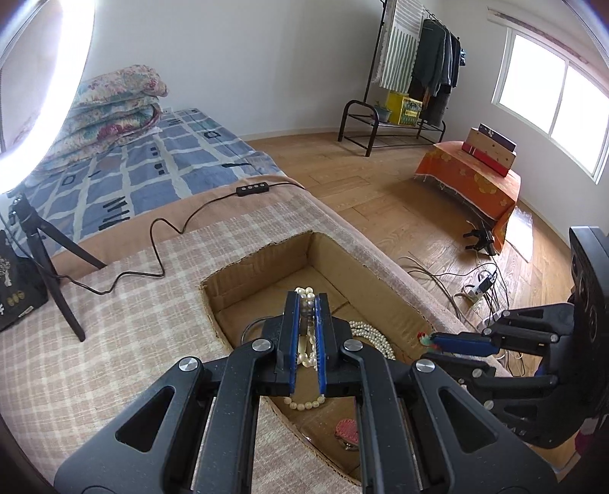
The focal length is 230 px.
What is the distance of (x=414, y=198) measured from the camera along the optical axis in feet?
4.177

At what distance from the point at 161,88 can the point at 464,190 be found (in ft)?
5.549

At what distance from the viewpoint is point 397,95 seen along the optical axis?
1.618m

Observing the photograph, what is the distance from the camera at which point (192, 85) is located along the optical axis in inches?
42.06

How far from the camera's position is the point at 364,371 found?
0.065 metres

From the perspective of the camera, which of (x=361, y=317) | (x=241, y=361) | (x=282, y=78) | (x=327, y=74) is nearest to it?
(x=241, y=361)

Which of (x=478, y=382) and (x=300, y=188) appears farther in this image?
(x=300, y=188)

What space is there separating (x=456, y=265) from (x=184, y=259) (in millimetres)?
1037

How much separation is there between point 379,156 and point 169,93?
1.559 metres

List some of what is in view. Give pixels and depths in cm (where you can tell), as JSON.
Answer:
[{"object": "blue checked bed", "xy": [152, 174], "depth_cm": 52.7}, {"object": "window", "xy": [552, 95]}]

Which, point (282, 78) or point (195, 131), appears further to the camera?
point (282, 78)

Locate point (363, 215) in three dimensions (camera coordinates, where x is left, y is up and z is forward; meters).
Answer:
(-0.269, 0.110, 1.060)

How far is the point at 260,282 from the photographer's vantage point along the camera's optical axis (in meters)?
0.287

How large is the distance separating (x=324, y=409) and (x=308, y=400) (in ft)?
0.066

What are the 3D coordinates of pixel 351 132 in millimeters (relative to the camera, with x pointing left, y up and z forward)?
(-434, 1013, 2023)

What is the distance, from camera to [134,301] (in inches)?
9.84

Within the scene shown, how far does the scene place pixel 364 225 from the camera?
100.6 centimetres

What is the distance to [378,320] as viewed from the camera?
270 millimetres
